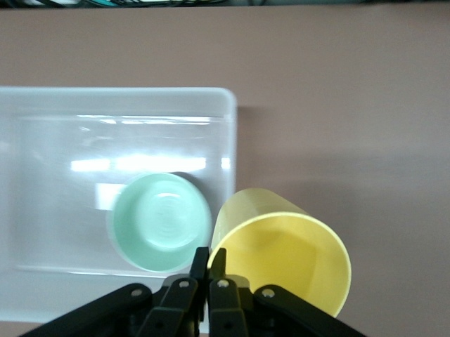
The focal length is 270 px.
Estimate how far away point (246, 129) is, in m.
0.36
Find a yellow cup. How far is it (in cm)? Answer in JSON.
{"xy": [275, 243], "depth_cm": 21.3}
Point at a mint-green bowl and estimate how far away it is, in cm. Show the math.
Pixel: (159, 224)
Endpoints: (110, 222), (211, 222)
Size in the image = 211 − 110 = 101 px
True size ≈ 12.5 cm
Depth = focal length × true size / size in the image = 270 × 12.5 / 101 = 33.4 cm
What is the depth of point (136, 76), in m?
0.36
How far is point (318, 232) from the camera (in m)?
0.16
